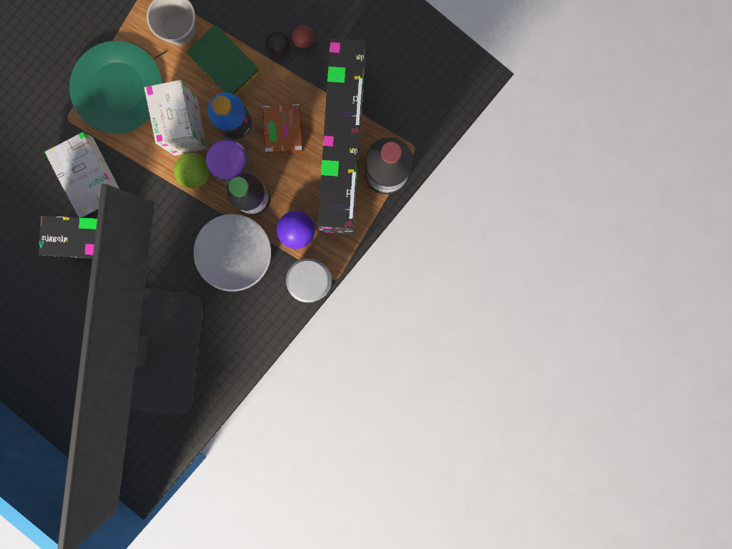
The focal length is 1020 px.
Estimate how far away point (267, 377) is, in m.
2.511
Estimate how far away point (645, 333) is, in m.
2.516
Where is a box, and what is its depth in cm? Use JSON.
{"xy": [282, 129], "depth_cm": 179.3}
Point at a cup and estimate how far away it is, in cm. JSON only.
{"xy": [172, 21], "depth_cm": 181.9}
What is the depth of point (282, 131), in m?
1.793
